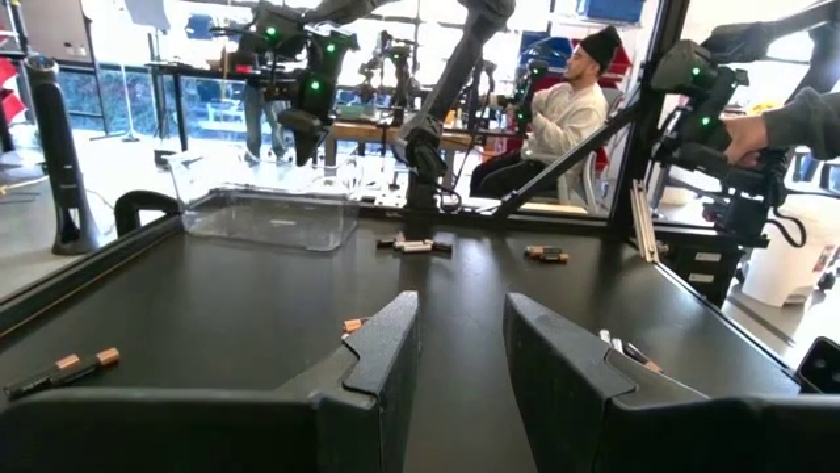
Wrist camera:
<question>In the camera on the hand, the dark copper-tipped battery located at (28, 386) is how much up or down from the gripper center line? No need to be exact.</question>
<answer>Offset is 16 cm down.</answer>
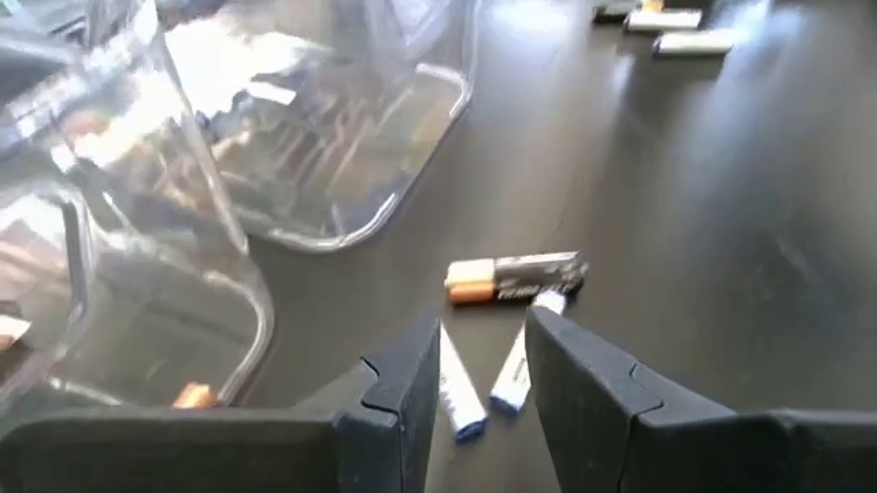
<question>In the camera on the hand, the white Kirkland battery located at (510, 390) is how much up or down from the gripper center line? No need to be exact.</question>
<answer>Offset is 3 cm down.</answer>
